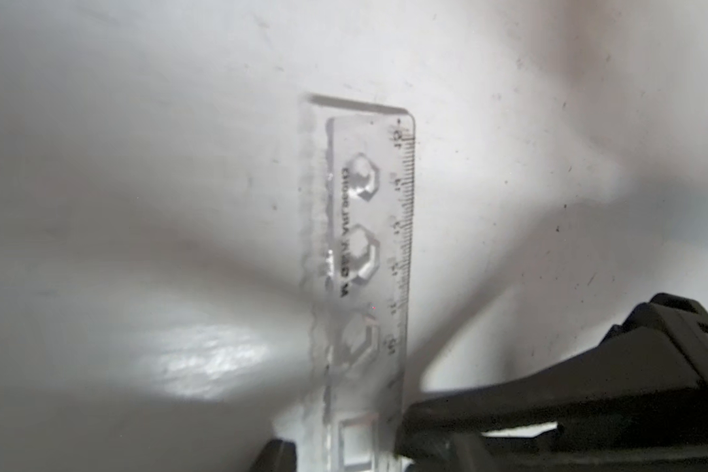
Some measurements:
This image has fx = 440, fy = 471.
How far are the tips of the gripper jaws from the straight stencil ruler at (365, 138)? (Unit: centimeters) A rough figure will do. 6 cm
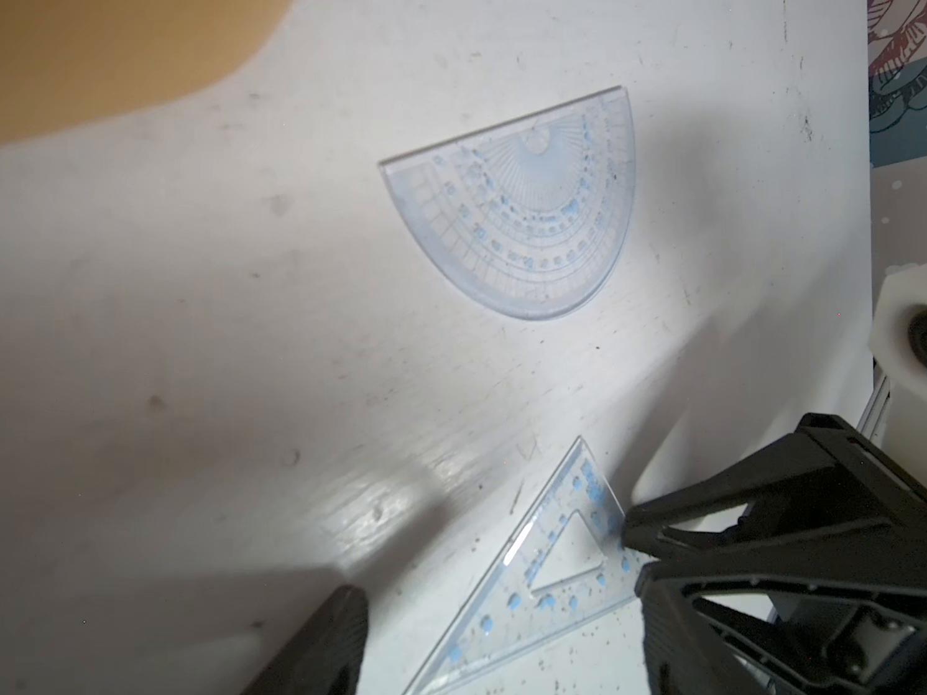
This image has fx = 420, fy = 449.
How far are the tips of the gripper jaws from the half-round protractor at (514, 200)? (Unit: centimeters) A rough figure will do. 10 cm
